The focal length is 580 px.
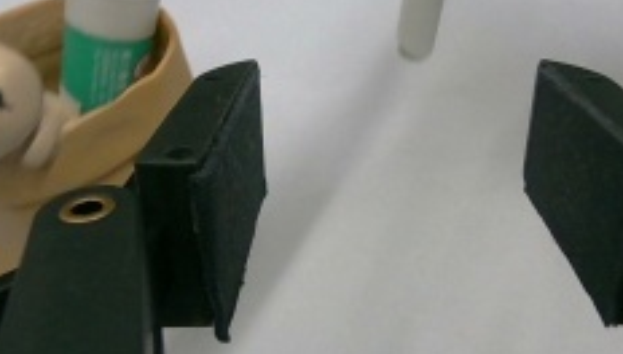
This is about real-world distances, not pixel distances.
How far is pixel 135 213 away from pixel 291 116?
19.1 cm

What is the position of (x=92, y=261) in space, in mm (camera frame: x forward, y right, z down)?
(67, -24, 9)

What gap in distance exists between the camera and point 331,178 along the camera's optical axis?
0.238 meters

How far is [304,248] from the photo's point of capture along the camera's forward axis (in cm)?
21.7

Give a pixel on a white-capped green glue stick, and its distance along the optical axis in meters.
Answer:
(108, 1), 0.165 meters

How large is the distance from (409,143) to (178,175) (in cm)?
18.1

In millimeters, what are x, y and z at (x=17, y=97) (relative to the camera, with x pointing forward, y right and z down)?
(134, -65, -18)

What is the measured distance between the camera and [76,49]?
173 mm

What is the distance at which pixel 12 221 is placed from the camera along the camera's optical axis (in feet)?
0.541

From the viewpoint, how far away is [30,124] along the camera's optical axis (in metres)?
0.140

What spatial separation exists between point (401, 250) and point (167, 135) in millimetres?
143

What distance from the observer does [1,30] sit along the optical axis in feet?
0.640

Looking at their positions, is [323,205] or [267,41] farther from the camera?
[267,41]

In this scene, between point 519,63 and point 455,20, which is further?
point 455,20

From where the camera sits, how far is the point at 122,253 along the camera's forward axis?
6.8 centimetres

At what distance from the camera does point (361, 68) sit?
283mm

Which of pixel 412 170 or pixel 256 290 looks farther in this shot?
pixel 412 170

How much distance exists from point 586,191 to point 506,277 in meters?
0.122
